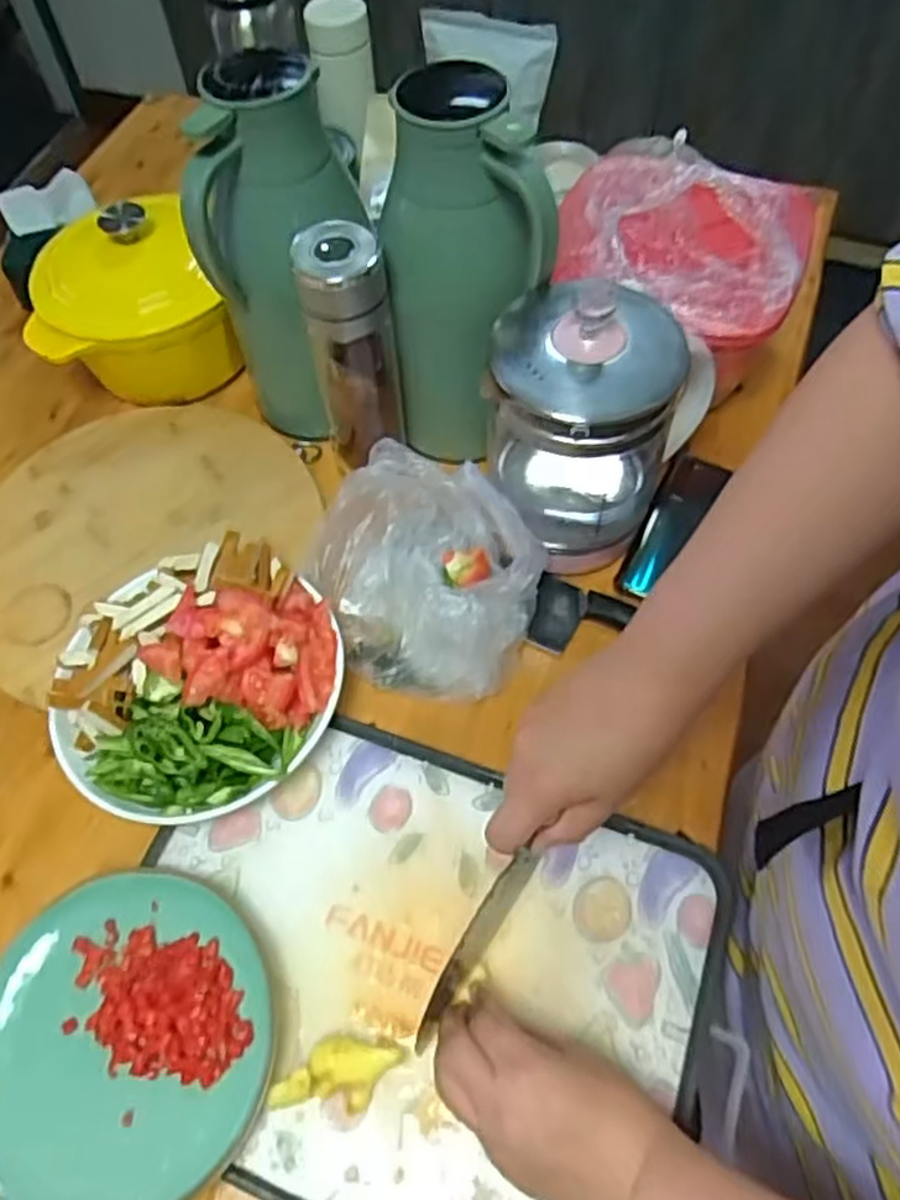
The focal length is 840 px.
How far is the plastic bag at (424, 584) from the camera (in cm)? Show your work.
Edges: (467, 462), (387, 689)
True size ≈ 19.2 cm
Size in pixels = √((467 − 387)² + (689 − 462)²) = 241 px
Distance from the camera = focal length × true size ÷ size in pixels = 840 × 19.2 ÷ 241 = 66.9 cm
